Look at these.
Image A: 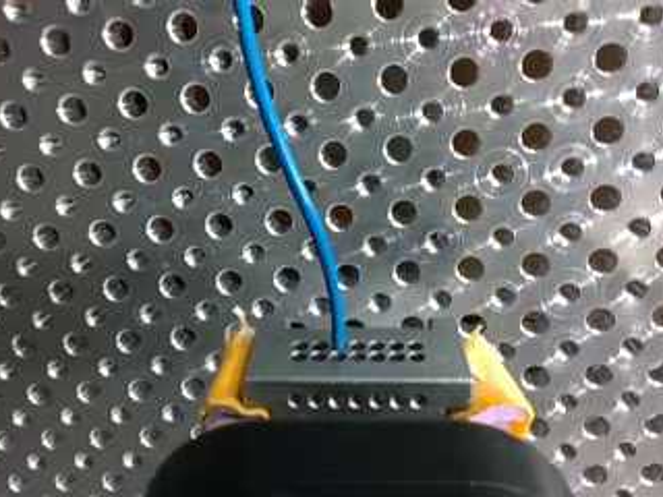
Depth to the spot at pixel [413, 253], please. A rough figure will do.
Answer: 20 centimetres
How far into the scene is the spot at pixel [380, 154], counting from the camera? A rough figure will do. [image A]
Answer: 19 centimetres
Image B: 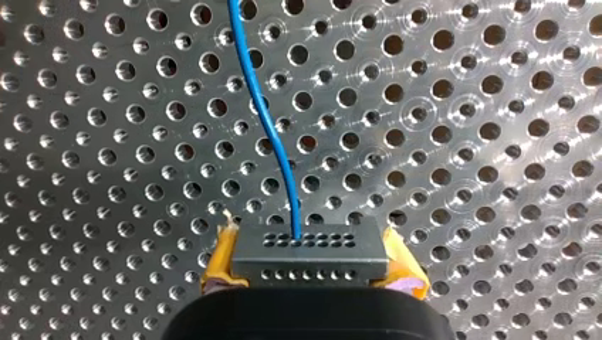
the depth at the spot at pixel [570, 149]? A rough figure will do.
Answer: 19 centimetres
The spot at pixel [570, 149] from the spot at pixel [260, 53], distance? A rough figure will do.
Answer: 14 centimetres
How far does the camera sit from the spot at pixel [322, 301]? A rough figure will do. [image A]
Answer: 21 centimetres
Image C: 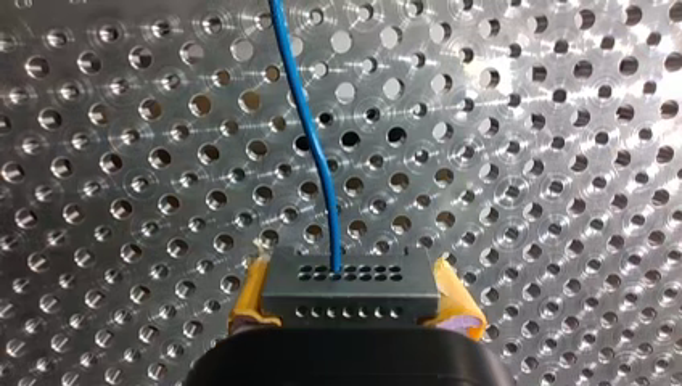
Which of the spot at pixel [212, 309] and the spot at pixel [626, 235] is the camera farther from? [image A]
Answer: The spot at pixel [212, 309]
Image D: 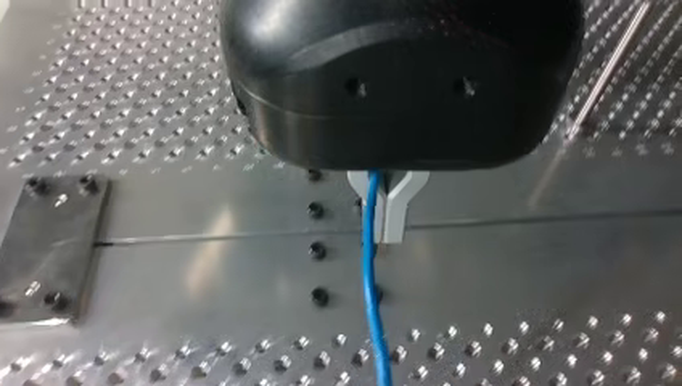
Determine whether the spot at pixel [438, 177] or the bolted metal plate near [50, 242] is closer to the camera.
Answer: The bolted metal plate near [50, 242]
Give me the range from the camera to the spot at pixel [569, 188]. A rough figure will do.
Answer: 33 centimetres
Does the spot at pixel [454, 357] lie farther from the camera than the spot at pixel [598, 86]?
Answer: No
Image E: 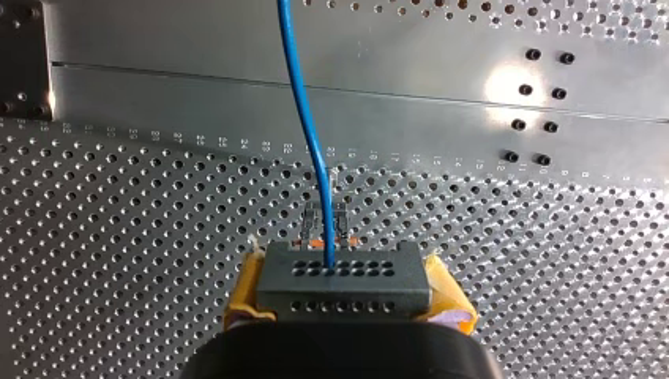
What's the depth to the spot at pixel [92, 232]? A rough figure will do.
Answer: 46 centimetres
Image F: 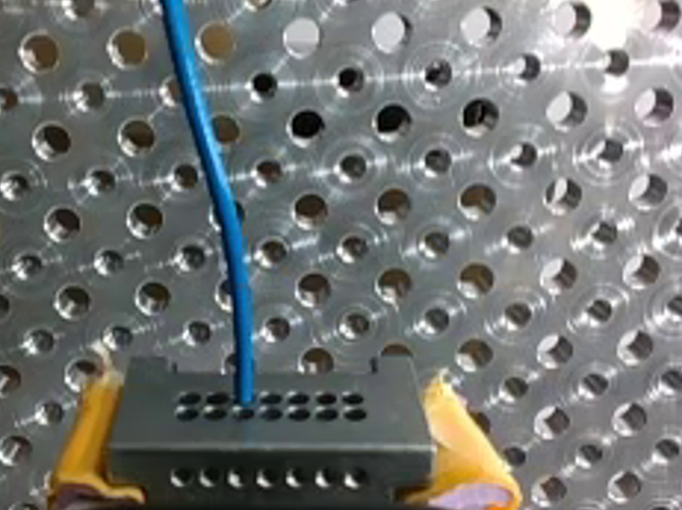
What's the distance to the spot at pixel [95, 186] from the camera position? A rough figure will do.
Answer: 21 centimetres
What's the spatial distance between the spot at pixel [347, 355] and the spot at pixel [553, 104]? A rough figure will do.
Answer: 8 centimetres
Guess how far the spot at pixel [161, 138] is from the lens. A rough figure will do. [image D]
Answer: 34 centimetres
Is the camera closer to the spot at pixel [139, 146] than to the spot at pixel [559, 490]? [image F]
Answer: Yes
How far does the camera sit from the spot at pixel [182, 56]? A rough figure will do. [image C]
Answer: 19 centimetres
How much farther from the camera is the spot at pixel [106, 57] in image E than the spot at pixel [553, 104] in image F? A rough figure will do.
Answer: 19 centimetres
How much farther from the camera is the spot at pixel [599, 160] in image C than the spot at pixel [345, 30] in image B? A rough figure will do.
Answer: 4 centimetres
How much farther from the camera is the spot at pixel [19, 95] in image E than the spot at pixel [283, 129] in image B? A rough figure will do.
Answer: 21 centimetres
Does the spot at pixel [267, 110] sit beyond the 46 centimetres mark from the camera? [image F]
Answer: No
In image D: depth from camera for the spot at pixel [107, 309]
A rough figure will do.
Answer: 26 centimetres
